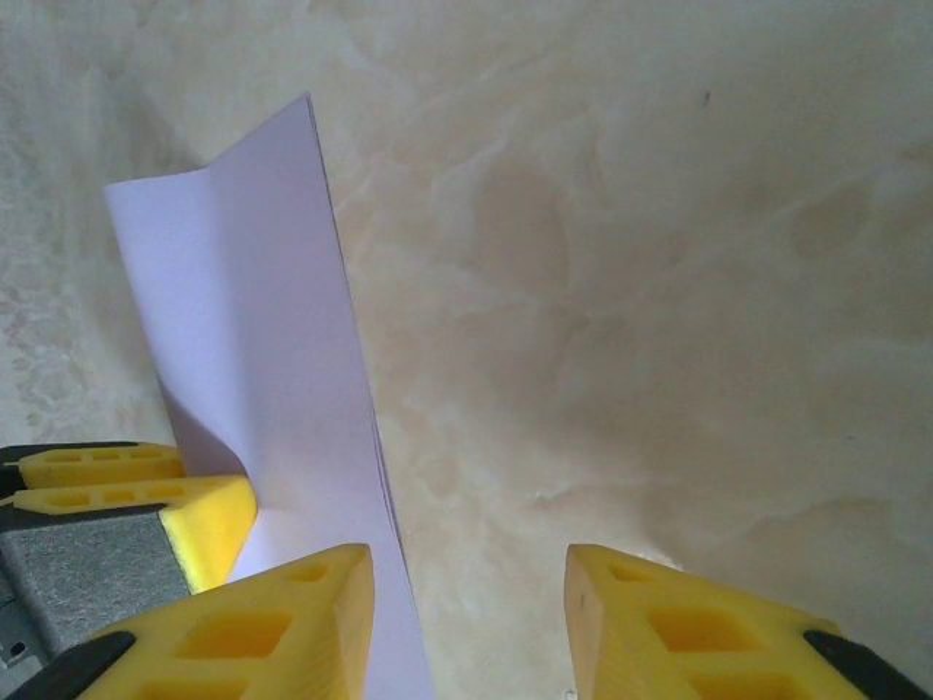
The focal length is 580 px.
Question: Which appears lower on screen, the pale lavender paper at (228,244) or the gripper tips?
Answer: the gripper tips

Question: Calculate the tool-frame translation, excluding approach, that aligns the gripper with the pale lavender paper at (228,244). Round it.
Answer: 7cm left, 3cm up

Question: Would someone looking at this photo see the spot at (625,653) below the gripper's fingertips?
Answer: yes

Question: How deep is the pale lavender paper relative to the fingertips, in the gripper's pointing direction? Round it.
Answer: ~10cm

